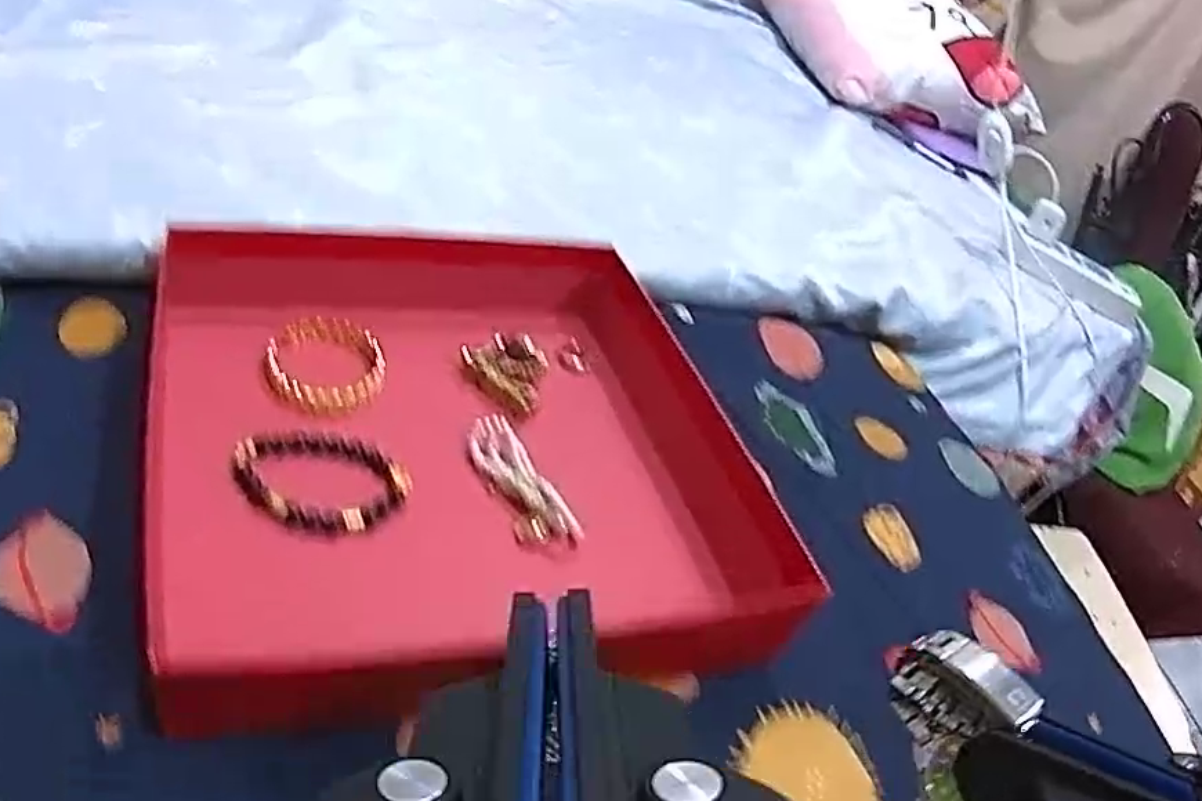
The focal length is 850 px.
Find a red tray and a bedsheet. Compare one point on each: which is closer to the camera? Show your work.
Red tray: at (271, 629), depth ~ 28.5 cm
Bedsheet: at (33, 80), depth ~ 45.8 cm
Comparison: 28.5 < 45.8
Closer: red tray
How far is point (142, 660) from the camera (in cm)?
26.0
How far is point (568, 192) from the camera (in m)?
0.544
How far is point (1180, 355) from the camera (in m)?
1.060
